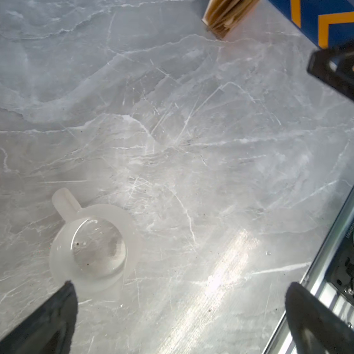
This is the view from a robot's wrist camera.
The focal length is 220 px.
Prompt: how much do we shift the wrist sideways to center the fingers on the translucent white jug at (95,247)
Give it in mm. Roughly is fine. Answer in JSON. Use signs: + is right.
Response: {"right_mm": -117}

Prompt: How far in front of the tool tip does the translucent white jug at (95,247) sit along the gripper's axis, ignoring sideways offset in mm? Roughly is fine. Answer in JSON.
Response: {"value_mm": 165}

